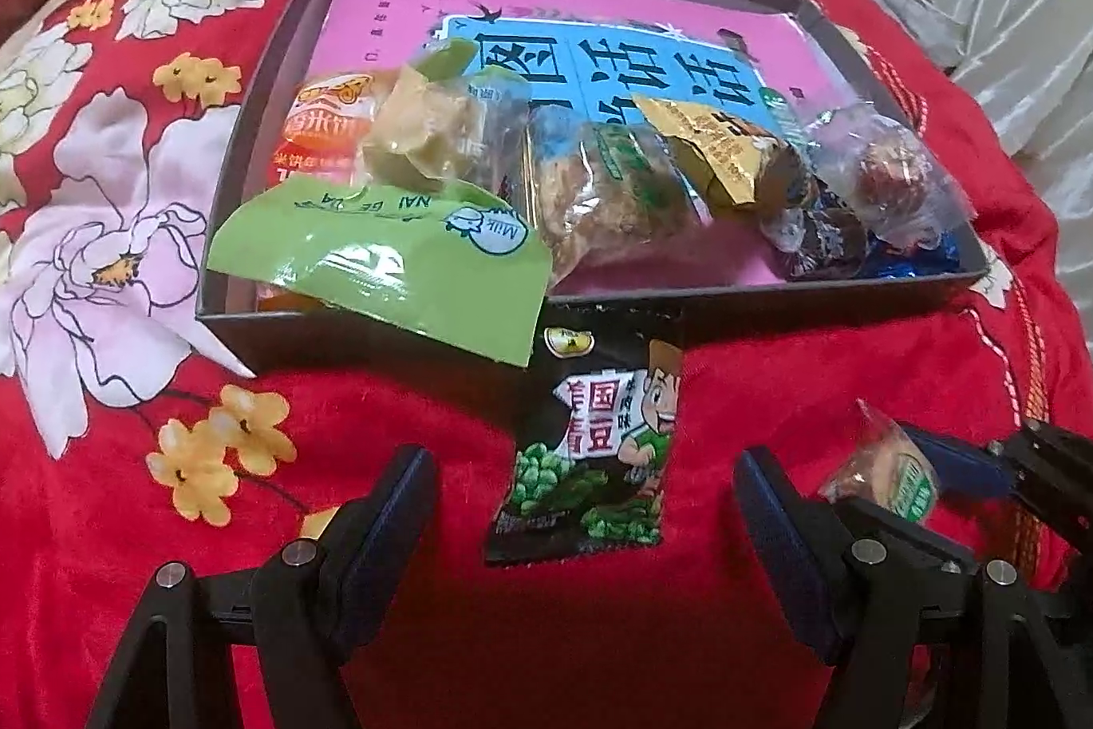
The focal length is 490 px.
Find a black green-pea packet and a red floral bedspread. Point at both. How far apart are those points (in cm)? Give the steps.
Black green-pea packet: at (593, 432), depth ≈ 10.8 cm
Red floral bedspread: at (647, 677), depth ≈ 10.5 cm
Offset across the image ≈ 7.1 cm
Depth offset = 10.8 − 10.5 = 0.3 cm
Straight-line distance = √(offset across the image² + depth offset²) = √(7.1² + 0.3²) = 7.1 cm
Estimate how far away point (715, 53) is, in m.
0.236
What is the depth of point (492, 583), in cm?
10.8
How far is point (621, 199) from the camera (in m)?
0.132
